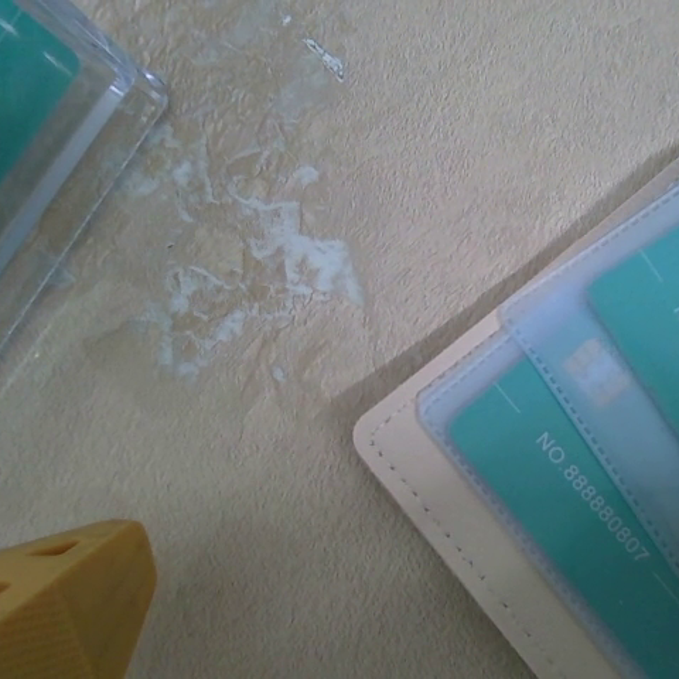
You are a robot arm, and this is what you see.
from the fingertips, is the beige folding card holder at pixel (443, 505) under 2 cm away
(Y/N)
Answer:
Y
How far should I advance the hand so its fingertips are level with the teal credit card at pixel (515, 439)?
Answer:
1.1 cm
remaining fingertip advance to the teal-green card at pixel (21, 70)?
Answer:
4.0 cm
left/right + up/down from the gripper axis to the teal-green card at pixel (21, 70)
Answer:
7.2 cm left, 7.2 cm up
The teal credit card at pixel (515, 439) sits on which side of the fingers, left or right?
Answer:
right
